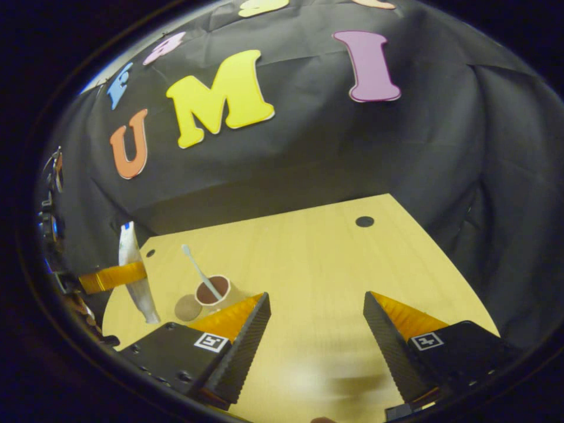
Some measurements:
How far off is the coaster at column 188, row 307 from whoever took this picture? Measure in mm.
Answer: 352mm.
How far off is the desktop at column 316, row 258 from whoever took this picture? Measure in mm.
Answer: 423mm.
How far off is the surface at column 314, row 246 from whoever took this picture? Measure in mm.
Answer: 464mm.
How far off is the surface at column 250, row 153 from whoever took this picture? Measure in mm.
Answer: 547mm.
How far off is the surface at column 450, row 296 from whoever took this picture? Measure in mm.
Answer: 205mm.
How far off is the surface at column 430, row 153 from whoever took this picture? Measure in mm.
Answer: 439mm.
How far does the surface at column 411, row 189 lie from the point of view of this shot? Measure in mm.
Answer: 526mm.
